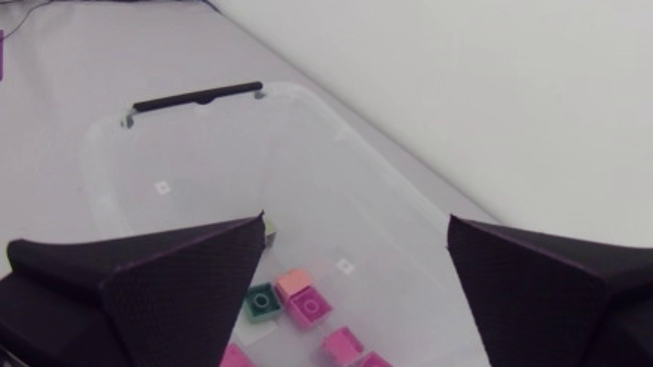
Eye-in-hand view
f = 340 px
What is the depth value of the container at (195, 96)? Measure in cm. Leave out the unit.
22.5
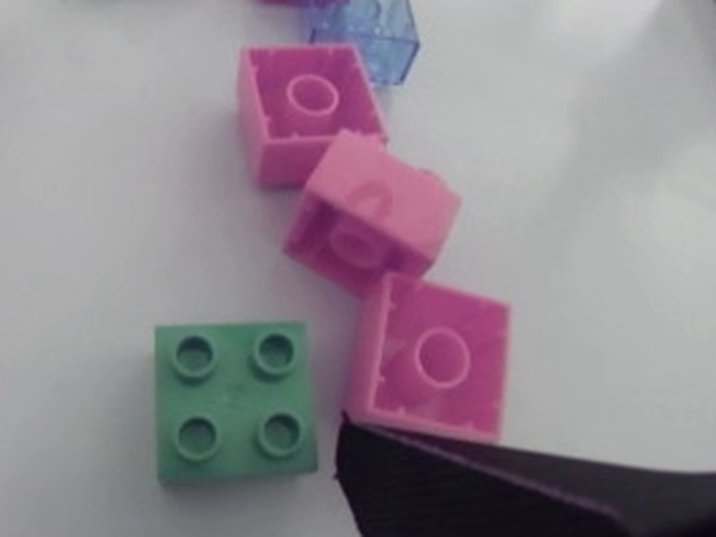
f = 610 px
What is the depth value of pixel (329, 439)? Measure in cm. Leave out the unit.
13.6
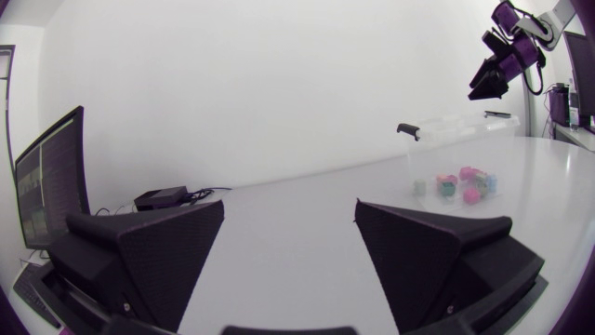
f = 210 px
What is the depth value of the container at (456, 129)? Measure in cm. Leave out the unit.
27.9
